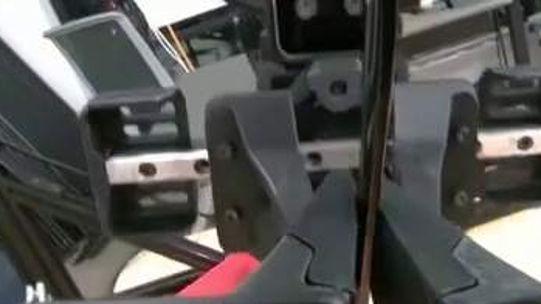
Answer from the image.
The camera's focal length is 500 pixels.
what depth is point 166,75 at
(in meters) Roughly is fine. -> I'd say 2.1 metres.
what depth is point 165,13 at
(in meters) Roughly is fine. -> I'd say 3.1 metres.
what depth is point 36,121 at
(in meters) Roughly is fine. -> I'd say 2.9 metres.
what depth is point 256,185 at
(in meters) Roughly is fine. -> I'd say 0.2 metres.
